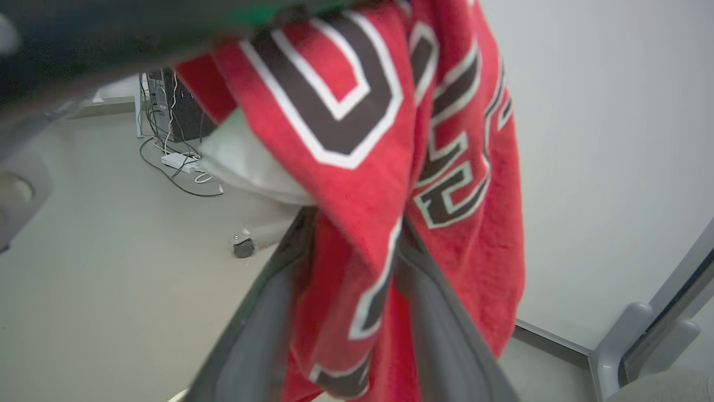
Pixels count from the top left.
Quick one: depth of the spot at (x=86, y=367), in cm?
Roughly 51.8 centimetres.

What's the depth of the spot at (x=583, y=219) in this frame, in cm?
Roughly 51.6 centimetres.

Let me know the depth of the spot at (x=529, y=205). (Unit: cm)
Roughly 55.7 centimetres.

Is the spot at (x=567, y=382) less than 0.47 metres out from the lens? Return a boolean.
False

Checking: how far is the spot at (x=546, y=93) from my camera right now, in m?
Roughly 0.480 metres.

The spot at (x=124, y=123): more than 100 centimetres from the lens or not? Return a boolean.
True

